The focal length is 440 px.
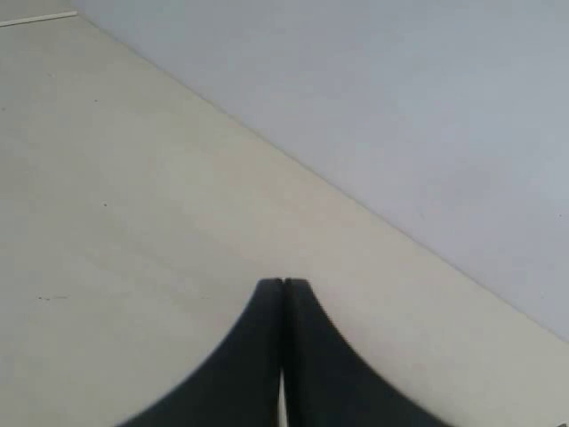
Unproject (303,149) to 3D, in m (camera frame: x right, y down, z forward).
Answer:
(0.032, -0.067, 0.667)

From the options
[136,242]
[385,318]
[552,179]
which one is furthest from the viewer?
[552,179]

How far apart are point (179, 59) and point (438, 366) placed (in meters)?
0.525

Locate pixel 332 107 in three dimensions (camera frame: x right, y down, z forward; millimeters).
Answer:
(71, -123, 620)

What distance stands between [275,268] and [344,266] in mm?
113

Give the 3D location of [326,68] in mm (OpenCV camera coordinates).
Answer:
(59, -169, 594)

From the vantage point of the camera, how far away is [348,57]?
22.81 inches

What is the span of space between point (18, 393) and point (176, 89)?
468mm

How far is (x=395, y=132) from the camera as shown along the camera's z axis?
61.8 cm

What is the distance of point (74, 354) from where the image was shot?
0.277 meters

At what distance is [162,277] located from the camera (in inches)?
14.13

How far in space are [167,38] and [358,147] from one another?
1.035 feet

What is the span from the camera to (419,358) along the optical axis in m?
0.472

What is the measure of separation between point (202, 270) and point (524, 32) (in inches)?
17.91

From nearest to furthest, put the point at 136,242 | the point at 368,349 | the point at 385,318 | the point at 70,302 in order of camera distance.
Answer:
the point at 70,302 → the point at 136,242 → the point at 368,349 → the point at 385,318

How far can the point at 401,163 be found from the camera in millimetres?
639

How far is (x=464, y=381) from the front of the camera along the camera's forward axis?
488 millimetres

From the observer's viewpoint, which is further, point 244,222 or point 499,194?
point 499,194

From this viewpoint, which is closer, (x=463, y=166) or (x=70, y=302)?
(x=70, y=302)

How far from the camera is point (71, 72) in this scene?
0.514 m

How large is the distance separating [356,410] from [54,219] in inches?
13.38

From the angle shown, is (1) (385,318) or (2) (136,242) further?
(1) (385,318)

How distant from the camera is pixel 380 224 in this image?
0.676m
